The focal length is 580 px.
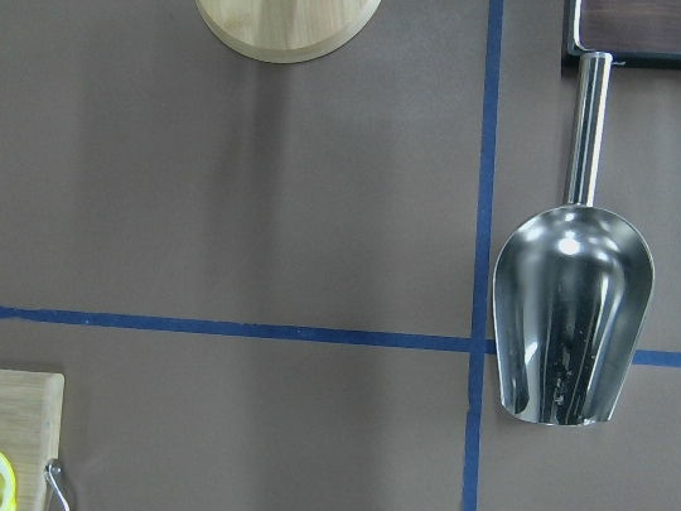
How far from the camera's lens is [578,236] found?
14.28 inches

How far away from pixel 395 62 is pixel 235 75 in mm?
122

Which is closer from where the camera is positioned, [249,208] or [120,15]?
[249,208]

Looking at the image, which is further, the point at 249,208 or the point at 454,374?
the point at 249,208

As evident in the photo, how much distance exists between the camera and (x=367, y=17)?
438 mm

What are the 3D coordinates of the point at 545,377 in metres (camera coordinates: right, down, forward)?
(0.135, 0.080, 0.378)

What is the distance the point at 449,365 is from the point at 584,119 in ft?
0.605

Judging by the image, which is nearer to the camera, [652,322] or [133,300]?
[652,322]

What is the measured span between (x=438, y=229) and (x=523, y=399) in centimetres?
13.1

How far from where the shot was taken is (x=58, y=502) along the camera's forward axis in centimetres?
42.7

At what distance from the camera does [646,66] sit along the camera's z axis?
0.409 m

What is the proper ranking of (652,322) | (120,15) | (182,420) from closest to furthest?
(652,322), (182,420), (120,15)

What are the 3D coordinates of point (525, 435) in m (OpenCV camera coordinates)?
(0.128, 0.125, 0.397)

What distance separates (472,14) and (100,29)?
28.8 cm

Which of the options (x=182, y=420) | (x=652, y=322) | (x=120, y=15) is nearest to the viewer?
(x=652, y=322)

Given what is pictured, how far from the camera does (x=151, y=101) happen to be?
1.496ft

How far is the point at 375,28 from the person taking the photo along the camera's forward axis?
17.33 inches

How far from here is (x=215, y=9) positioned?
44.4 cm

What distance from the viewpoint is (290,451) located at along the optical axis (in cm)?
41.5

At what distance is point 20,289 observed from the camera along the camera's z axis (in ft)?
1.487

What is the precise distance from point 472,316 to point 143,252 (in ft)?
0.816

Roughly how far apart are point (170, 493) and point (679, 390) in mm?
364

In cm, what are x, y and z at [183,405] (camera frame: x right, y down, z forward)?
(-11.5, 11.0, 42.8)
